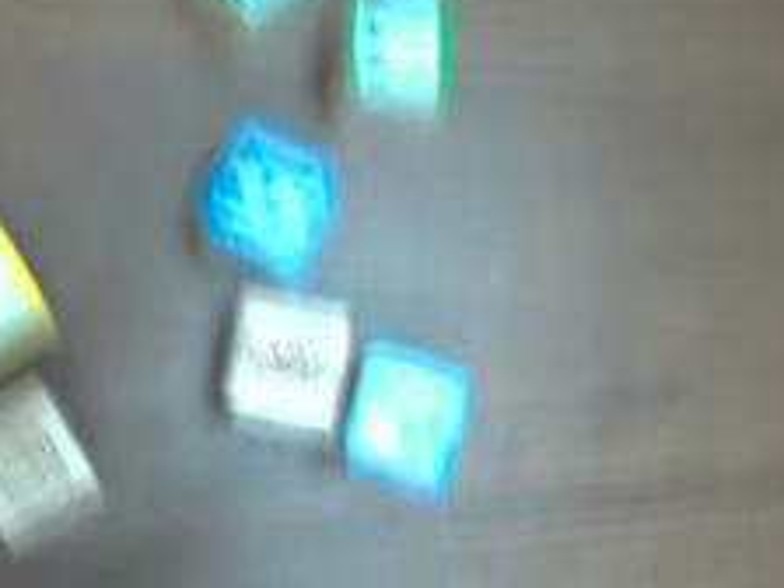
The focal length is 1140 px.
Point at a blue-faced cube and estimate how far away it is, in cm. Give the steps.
Pixel: (400, 432)
Endpoints: (392, 480), (426, 351)
Apparent size = sqrt((426 - 392)^2 + (480 - 351)^2) = 133 px
True size ≈ 3.6 cm
Depth = focal length * true size / apparent size = 1140 * 3.6 / 133 = 30.9 cm
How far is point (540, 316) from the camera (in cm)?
34.4
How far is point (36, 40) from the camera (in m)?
0.330
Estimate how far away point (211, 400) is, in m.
0.333
